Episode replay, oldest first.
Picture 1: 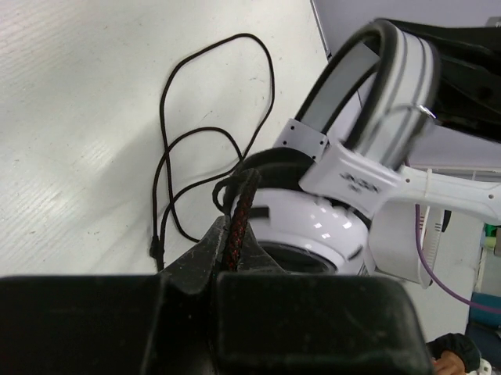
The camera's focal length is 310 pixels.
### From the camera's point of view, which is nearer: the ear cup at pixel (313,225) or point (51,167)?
ear cup at pixel (313,225)

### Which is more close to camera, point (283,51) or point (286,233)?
point (286,233)

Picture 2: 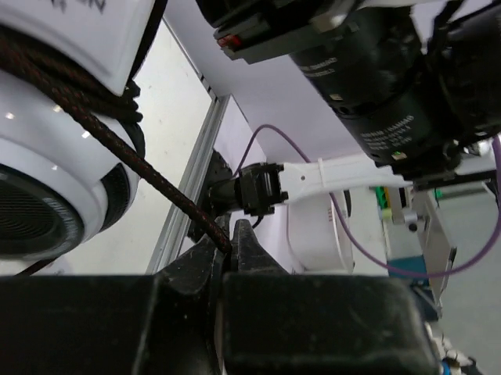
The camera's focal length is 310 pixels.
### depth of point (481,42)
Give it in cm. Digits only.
14.2

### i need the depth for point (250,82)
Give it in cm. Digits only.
70.8

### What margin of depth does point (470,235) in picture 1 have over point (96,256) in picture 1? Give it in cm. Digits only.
199.1

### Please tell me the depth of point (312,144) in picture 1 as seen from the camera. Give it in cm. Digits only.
27.9

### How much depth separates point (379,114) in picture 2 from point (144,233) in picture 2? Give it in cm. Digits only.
24.7

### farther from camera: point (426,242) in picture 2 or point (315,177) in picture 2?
point (426,242) in picture 2

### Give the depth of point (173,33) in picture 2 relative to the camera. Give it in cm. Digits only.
57.6

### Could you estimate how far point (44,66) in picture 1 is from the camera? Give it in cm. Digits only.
26.4

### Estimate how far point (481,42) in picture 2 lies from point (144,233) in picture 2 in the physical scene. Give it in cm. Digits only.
38.9

